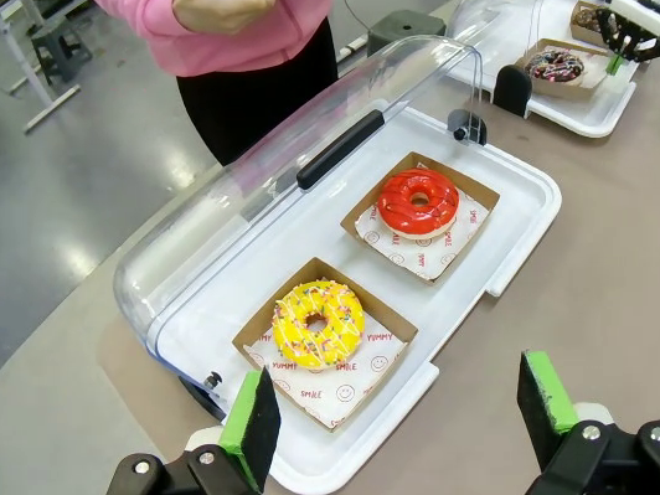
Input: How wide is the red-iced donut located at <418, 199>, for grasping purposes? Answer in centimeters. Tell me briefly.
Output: Probably around 8.9 centimetres.
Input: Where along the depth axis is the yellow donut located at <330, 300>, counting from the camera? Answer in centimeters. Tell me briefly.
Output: I'd say 44.3 centimetres.
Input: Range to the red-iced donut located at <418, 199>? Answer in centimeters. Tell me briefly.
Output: I'd estimate 51.9 centimetres.
